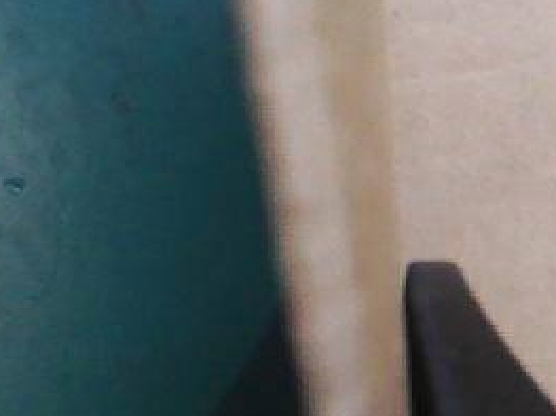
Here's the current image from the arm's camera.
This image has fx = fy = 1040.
How far back from the lens is the point at (1, 248)?
=> 22.8 centimetres
Compute the depth of the point at (64, 341) in camera coordinates.
=> 23.3 centimetres
How long would a straight line from the point at (13, 341) to the point at (136, 317) be?
=> 2.6 centimetres
From where this photo was taken, how far away is the point at (13, 341)?
=> 23.4 centimetres
